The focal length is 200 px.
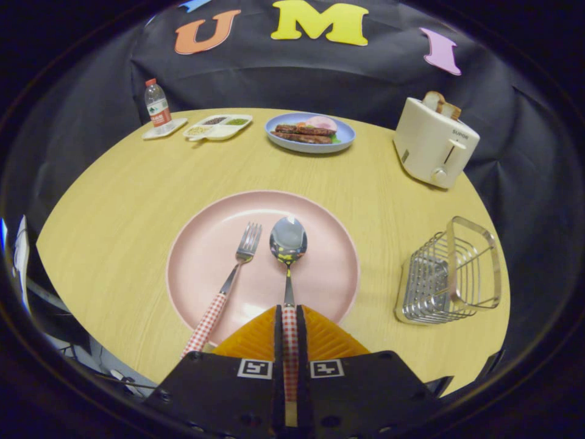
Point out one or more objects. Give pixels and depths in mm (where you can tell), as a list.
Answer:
- water bottle (156,104)
- toaster (434,143): 249 mm
- fork (232,277): 174 mm
- divided tray (218,127): 399 mm
- spoon (288,244): 179 mm
- pink plate (205,244): 204 mm

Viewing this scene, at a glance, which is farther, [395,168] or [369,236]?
[395,168]

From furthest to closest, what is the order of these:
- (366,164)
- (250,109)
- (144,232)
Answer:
(250,109) → (366,164) → (144,232)

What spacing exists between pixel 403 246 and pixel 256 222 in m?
0.19

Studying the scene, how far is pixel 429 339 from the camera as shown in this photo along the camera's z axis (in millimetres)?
133

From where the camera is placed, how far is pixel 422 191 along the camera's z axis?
317 millimetres

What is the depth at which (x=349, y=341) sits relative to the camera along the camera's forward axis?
0.255 feet

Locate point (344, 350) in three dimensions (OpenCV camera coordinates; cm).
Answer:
(2.4, 7.0, 7.0)

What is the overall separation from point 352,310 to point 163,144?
0.56m

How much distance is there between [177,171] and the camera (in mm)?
309

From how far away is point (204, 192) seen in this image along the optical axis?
10.69 inches

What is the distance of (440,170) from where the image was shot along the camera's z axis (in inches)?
10.98

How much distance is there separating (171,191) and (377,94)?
69.6 cm

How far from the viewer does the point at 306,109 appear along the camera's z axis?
610 mm

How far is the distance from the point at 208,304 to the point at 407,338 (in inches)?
8.14

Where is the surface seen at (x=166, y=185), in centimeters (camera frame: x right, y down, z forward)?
(-21.6, -6.7, 28.0)

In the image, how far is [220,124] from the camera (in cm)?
40.9

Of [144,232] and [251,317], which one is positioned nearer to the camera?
[251,317]
